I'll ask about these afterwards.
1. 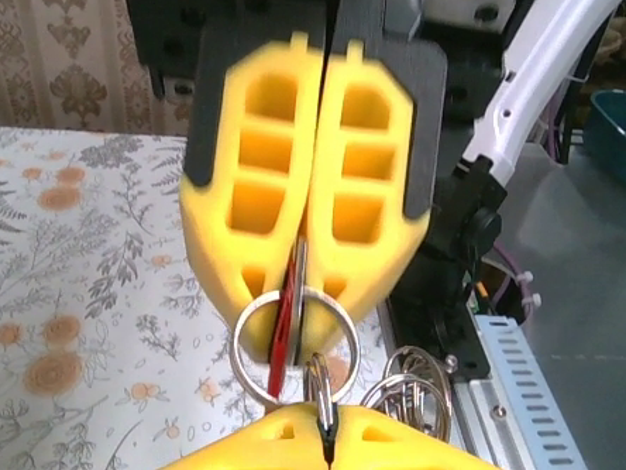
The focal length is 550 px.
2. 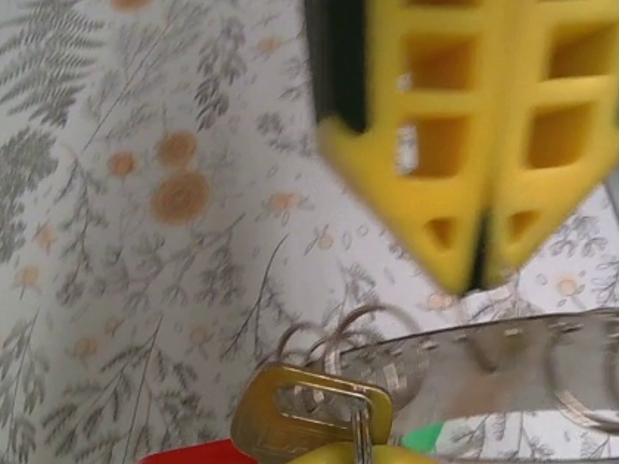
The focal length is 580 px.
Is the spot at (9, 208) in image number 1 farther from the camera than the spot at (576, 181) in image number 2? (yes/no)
yes
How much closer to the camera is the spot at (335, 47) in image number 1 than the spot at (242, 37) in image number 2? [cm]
32.1 centimeters
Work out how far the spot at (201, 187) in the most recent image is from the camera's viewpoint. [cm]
37.6 centimeters
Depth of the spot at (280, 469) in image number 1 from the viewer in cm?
7.1 centimeters
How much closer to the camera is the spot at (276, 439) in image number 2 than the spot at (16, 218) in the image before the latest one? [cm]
43.4 centimeters
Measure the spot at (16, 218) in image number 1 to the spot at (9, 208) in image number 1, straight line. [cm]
1.8 centimeters
